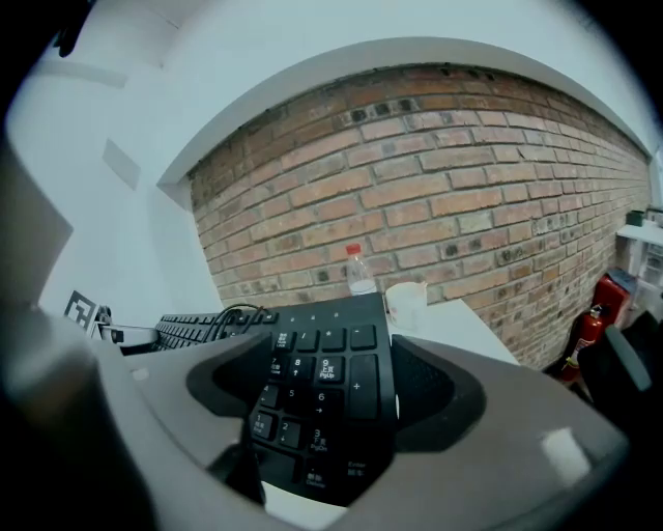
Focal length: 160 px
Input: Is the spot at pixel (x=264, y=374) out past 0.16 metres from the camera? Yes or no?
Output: no
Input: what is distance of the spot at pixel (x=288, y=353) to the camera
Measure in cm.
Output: Estimated at 10.1 centimetres.
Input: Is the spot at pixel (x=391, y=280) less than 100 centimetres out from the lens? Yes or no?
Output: yes
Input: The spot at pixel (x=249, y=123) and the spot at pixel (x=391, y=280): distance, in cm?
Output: Best guess: 67.5 centimetres.
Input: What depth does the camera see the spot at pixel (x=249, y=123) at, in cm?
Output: Approximately 38.9 centimetres.
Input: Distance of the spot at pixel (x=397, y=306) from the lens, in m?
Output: About 0.336 metres.
